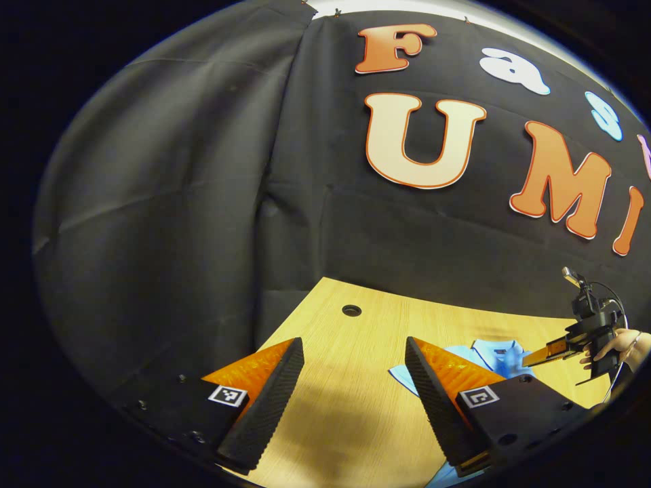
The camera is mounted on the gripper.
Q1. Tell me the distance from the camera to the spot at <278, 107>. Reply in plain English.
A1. The distance from the camera to the spot at <278, 107> is 47.8 cm.

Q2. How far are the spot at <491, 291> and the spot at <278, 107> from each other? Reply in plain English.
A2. A string stretched from the spot at <491, 291> to the spot at <278, 107> would measure 87.9 cm.

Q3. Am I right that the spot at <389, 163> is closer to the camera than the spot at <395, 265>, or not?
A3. Yep

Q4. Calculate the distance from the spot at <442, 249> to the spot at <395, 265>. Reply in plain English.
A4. A straight line from the spot at <442, 249> to the spot at <395, 265> would be 15.5 cm long.

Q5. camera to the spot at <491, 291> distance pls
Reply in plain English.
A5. As far as I can tell, the spot at <491, 291> is 51.2 cm from the camera.

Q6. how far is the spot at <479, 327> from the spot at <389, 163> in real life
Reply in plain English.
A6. The 3D distance between the spot at <389, 163> and the spot at <479, 327> comes to 60.9 cm.

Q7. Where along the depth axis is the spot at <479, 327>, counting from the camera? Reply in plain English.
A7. Along the camera's viewing axis, the spot at <479, 327> is 48.8 cm out.

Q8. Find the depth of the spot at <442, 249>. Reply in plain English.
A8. From where the picture was taken, the spot at <442, 249> is about 54.7 cm away.

